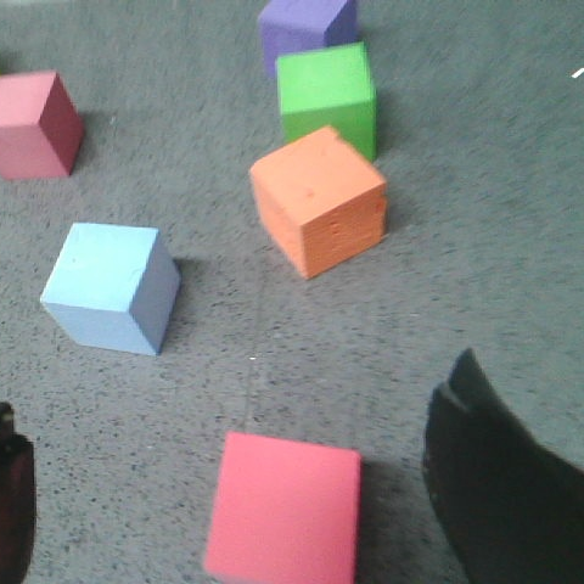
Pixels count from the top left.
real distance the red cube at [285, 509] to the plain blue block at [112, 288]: 158mm
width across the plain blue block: 84mm
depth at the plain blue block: 353mm
